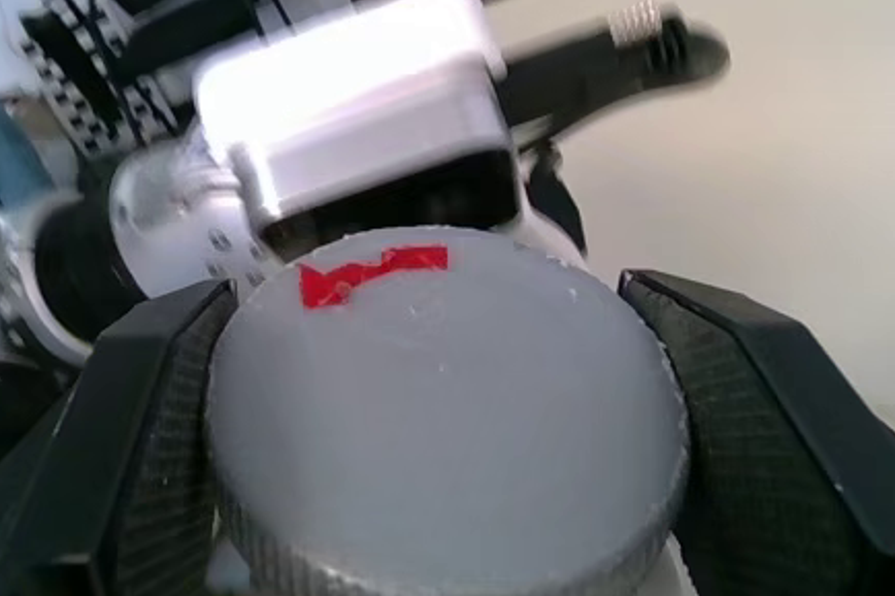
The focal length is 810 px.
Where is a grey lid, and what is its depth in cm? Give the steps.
Pixel: (452, 446)
Edge pixels: (211, 446), (685, 446)
Apparent size = 685 − 211 = 474 px
Physical size ≈ 4.6 cm
Depth = focal length × physical size / apparent size = 810 × 4.6 / 474 = 7.9 cm
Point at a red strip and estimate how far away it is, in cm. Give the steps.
Pixel: (328, 289)
Edge pixels: (301, 289), (449, 260)
Apparent size = √((449 − 301)² + (289 − 260)²) = 151 px
Physical size ≈ 1.8 cm
Depth = focal length × physical size / apparent size = 810 × 1.8 / 151 = 9.7 cm
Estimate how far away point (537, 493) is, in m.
0.073
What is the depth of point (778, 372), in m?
0.068
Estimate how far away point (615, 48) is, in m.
0.135
